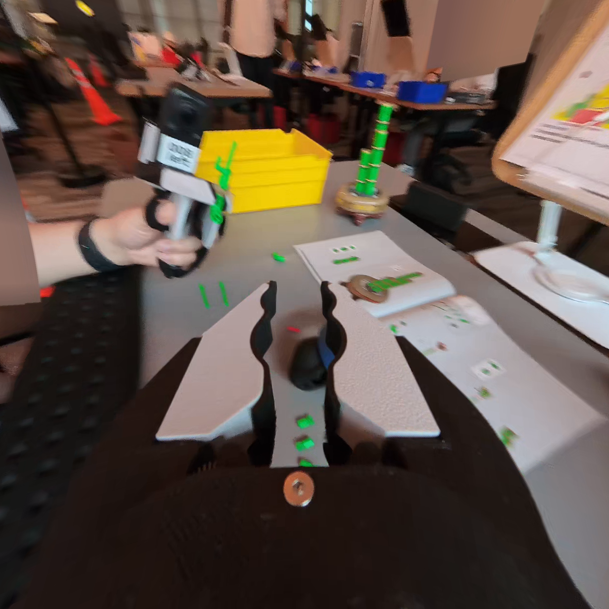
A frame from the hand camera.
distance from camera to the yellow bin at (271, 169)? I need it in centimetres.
48.9 cm.

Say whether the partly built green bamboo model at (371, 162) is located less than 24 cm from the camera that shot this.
No.

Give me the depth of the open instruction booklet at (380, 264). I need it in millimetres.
424 mm.

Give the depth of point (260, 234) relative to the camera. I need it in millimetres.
478 mm.

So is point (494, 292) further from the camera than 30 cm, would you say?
Yes.

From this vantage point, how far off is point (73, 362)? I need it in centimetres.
24.7 cm.

